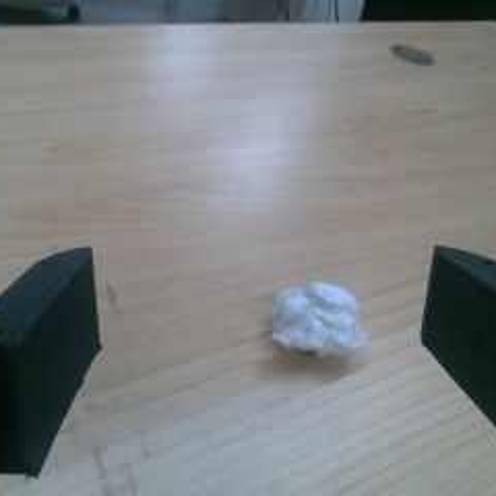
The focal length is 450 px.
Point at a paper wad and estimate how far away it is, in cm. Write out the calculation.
Location: (319, 317)
Edges: (271, 319), (358, 319)
Size in pixels = 358 − 271 = 87 px
True size ≈ 3.6 cm
Depth = focal length × true size ÷ size in pixels = 450 × 3.6 ÷ 87 = 18.6 cm
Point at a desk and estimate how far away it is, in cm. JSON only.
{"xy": [191, 133], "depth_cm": 30.6}
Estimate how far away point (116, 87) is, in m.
0.333
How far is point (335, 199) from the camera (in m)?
0.280
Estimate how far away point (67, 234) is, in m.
0.225
